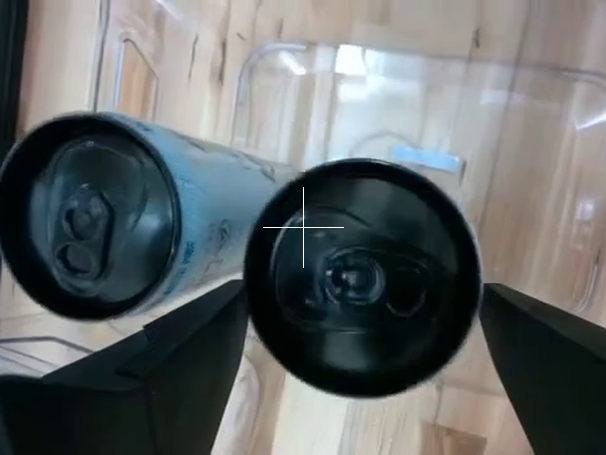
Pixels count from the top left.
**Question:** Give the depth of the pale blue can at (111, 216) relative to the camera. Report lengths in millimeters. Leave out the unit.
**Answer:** 108

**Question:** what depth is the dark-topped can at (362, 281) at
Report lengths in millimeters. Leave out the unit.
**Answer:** 103

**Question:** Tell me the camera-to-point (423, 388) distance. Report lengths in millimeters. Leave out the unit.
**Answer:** 249

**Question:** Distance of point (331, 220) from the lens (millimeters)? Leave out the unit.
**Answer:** 106

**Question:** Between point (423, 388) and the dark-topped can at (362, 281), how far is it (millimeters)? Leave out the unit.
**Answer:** 180

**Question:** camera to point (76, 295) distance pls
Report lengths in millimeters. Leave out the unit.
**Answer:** 112

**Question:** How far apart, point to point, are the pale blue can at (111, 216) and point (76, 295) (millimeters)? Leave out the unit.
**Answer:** 24

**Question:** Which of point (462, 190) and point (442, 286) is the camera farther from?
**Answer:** point (462, 190)

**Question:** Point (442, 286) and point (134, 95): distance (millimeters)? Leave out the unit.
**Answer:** 255

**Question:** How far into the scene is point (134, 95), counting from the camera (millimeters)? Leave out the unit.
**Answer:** 282

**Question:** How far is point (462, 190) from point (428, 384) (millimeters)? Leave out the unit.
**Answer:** 122

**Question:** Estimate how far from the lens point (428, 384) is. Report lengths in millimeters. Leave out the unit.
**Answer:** 248

